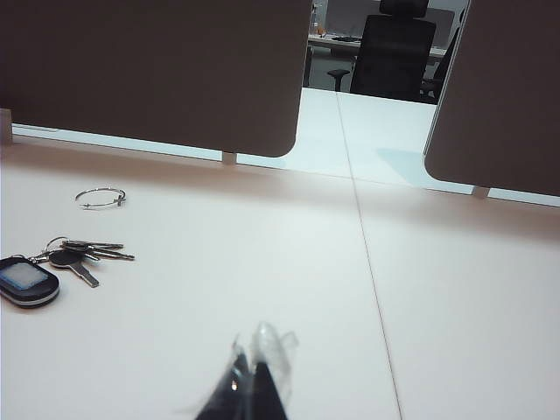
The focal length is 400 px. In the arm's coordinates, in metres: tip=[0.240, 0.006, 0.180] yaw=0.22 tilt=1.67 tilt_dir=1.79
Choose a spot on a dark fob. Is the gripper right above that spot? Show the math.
Dark fob: pixel (27, 281)
Spot straight below the gripper: below the picture
Gap right in the picture: about -0.198 m
Gap up in the picture: about 0.210 m
Picture right, in the arm's axes = (cos(yaw), sin(yaw)) = (cos(0.22), sin(0.22)) = (0.976, 0.218)
Picture up, in the arm's axes = (-sin(yaw), cos(yaw)) = (-0.218, 0.976)
Move = gap right * picture right + gap up * picture up = -0.198 * (0.976, 0.218) + 0.210 * (-0.218, 0.976) = (-0.239, 0.162) m
Target = tip + move = (0.240, 0.006) + (-0.239, 0.162) = (0.001, 0.168) m
Length of the move = sqrt((-0.239)^2 + 0.162^2) = 0.289 m
Lined up (within 0.02 m)? 0.289 >= 0.02, so no
